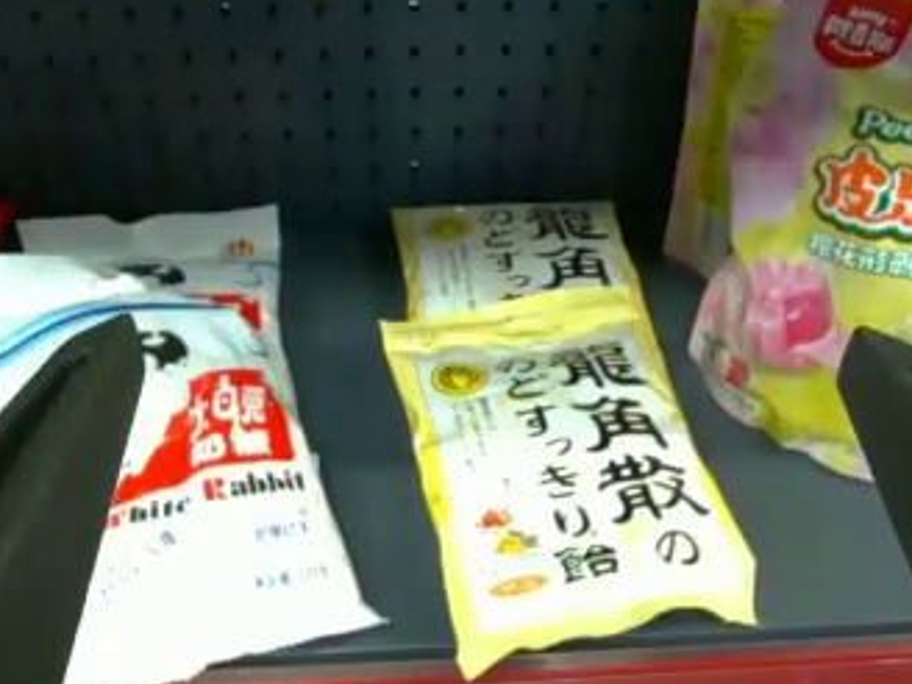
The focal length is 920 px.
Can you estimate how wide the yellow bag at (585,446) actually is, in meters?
0.110 meters.
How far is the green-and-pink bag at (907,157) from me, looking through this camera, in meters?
0.326 meters.
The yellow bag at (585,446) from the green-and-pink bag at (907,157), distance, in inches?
6.2 inches.
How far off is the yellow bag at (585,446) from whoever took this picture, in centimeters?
37.2 centimeters.
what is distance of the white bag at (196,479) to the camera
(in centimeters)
33.1 centimeters.
